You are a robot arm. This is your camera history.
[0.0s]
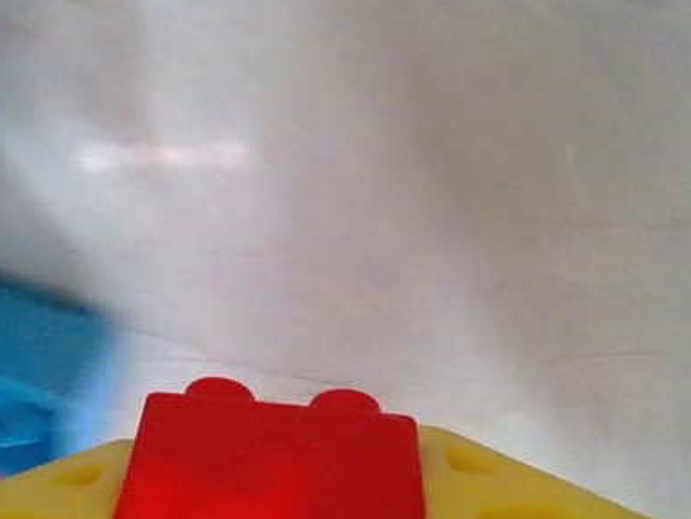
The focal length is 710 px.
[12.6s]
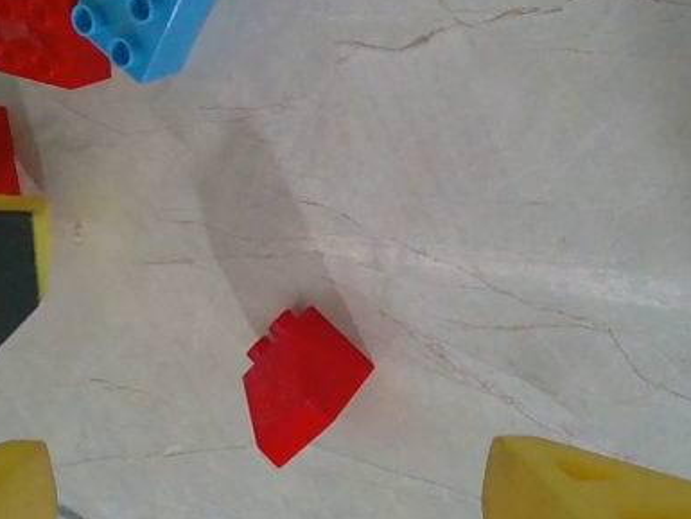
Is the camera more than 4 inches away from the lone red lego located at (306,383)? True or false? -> true
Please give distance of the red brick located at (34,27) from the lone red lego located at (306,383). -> about 5.5 inches
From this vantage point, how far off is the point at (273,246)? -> about 9.1 inches
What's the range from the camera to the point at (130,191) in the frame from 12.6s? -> about 9.8 inches
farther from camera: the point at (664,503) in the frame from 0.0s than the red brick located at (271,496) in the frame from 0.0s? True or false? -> true
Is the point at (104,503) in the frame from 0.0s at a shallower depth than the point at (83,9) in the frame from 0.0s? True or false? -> true
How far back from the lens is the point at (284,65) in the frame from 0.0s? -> about 3.8 inches
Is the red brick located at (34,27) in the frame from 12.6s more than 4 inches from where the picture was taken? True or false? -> true
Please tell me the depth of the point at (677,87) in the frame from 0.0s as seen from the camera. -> about 3.7 inches
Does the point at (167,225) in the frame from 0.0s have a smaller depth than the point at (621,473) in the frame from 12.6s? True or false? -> false
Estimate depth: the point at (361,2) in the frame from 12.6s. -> about 7.2 inches
